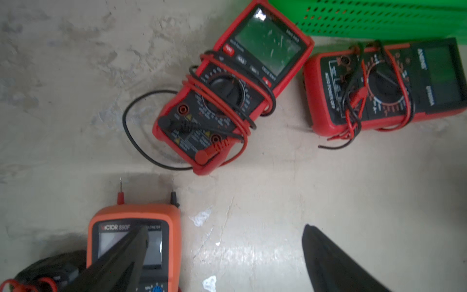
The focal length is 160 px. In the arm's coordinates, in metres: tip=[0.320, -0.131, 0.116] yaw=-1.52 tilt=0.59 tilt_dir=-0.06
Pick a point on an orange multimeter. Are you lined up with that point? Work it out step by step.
Orange multimeter: at (155, 246)
Spot straight below the gripper: (219, 198)
Error right in the image ≈ -0.060 m
Error up in the image ≈ -0.030 m
Image right, in the arm's axes = (cos(yaw), sin(yaw)) = (cos(-1.52), sin(-1.52)) = (0.051, -0.999)
Image up, in the arm's axes = (-sin(yaw), cos(yaw)) = (0.999, 0.051)
Move = error right × image right + error up × image up = -0.060 × (0.051, -0.999) + (-0.030) × (0.999, 0.051) = (-0.033, 0.058) m
Goal = tip + move = (0.320, -0.131) + (-0.033, 0.058) = (0.287, -0.073) m
Length of the move = √((-0.033)² + 0.058²) = 0.067 m
Lined up (within 0.02 m)? 0.067 ≥ 0.02, so no
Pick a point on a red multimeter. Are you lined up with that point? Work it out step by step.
Red multimeter: at (235, 88)
Spot straight below the gripper: (219, 198)
Error right in the image ≈ 0.012 m
Error up in the image ≈ 0.103 m
Image right, in the arm's axes = (cos(yaw), sin(yaw)) = (cos(-1.52), sin(-1.52)) = (0.051, -0.999)
Image up, in the arm's axes = (-sin(yaw), cos(yaw)) = (0.999, 0.051)
Move = error right × image right + error up × image up = 0.012 × (0.051, -0.999) + 0.103 × (0.999, 0.051) = (0.104, -0.007) m
Goal = tip + move = (0.320, -0.131) + (0.104, -0.007) = (0.424, -0.138) m
Length of the move = √(0.104² + (-0.007)²) = 0.104 m
Lined up (within 0.02 m)? 0.104 ≥ 0.02, so no
